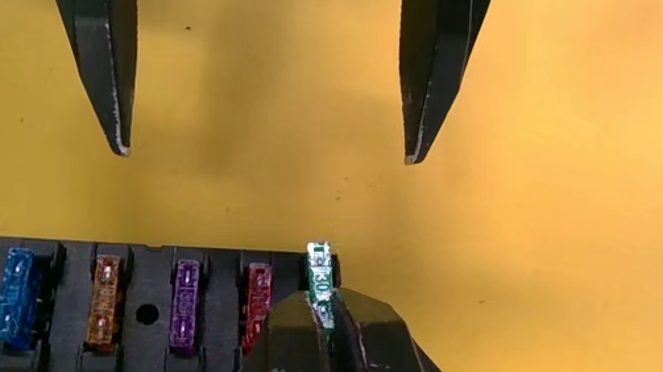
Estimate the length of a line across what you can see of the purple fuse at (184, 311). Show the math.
True size: about 2.1 cm
Endpoints: (182, 352), (187, 260)
Size in the image = sqrt((187 - 182)^2 + (352 - 260)^2) = 92 px
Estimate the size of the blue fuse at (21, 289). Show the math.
True size: about 2.2 cm
Endpoints: (10, 345), (29, 249)
Size in the image = sqrt((29 - 10)^2 + (345 - 249)^2) = 98 px
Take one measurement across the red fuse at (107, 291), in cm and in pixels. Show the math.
True size: about 2.1 cm
Endpoints: (99, 351), (112, 256)
Size in the image = sqrt((112 - 99)^2 + (351 - 256)^2) = 96 px
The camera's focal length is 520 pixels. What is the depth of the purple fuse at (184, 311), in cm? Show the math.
Depth = focal length * true size / size in the image = 520 * 2.1 / 92 = 11.9 cm
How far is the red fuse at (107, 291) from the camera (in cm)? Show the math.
Depth = focal length * true size / size in the image = 520 * 2.1 / 96 = 11.4 cm
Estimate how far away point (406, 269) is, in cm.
15.1
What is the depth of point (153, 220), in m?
0.147
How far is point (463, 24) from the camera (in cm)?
11.4
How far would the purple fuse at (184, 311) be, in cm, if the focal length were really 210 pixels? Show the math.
Depth = focal length * true size / size in the image = 210 * 2.1 / 92 = 4.8 cm
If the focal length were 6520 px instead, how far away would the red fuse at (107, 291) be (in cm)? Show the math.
Depth = focal length * true size / size in the image = 6520 * 2.1 / 96 = 142.6 cm
